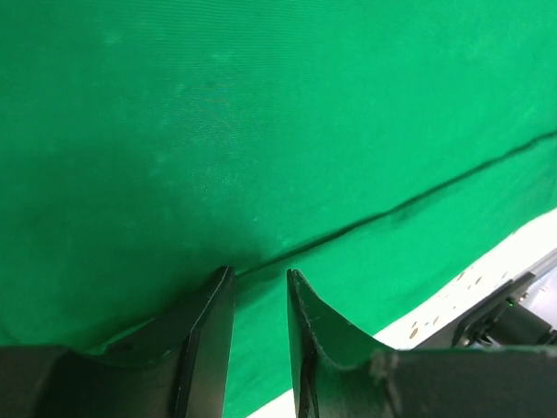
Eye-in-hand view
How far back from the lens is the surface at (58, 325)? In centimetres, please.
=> Around 11 centimeters
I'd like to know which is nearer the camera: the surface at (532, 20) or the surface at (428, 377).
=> The surface at (428, 377)
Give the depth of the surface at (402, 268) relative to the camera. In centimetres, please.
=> Around 25 centimeters
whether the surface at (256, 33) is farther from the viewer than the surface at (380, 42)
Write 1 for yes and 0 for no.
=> 0
